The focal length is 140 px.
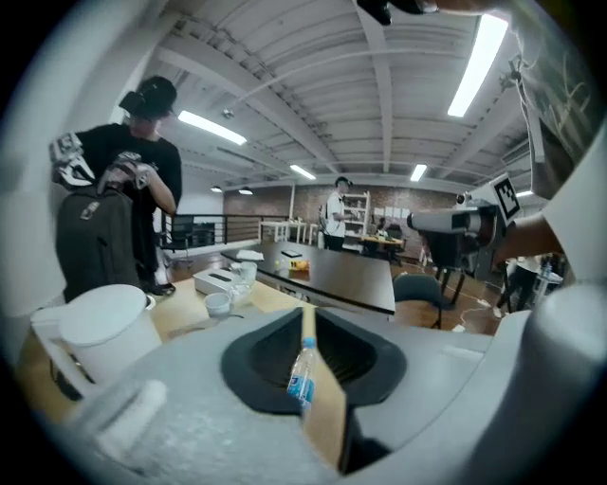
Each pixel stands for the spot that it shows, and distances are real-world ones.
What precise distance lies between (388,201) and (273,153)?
4.12m

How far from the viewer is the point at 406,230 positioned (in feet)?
14.07

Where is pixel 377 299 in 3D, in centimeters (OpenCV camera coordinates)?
(33.0, 26.7, 58.0)

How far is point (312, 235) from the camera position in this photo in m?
5.43

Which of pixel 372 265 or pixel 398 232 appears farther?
pixel 398 232

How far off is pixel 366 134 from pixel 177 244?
4498 mm

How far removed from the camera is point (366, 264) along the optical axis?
106.9cm

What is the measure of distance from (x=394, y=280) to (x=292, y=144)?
3.96 m

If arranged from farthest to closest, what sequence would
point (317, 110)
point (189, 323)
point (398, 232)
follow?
point (398, 232) > point (317, 110) > point (189, 323)

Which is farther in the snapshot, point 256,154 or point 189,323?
point 256,154

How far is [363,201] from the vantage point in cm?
456.1

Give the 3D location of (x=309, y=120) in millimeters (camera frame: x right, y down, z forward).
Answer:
(99, -2410, 2372)

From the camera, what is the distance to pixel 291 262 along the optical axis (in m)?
0.85

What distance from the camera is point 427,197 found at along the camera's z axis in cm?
379.4

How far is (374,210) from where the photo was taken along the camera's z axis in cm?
470.1

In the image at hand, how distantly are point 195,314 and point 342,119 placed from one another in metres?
3.35

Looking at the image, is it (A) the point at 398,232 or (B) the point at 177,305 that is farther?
(A) the point at 398,232

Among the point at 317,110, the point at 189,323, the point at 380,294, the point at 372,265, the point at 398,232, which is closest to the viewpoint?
the point at 189,323

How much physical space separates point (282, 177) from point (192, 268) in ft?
14.61

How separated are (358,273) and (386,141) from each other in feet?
9.49

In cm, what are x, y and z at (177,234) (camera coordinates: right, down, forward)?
(-262.8, -13.4, 240.2)

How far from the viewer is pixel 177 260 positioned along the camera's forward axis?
248.3cm

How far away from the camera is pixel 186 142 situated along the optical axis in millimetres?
2779
